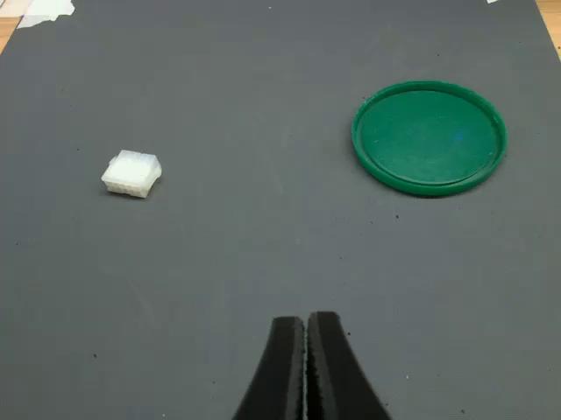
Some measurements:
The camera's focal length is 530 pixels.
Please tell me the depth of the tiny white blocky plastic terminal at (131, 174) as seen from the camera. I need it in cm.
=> 29.8
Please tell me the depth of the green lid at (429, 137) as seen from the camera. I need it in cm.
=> 30.4
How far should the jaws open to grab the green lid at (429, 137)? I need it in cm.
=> 8.4
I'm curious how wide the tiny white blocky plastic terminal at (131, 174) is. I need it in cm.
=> 2.8
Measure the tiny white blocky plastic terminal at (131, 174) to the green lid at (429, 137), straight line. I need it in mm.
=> 169
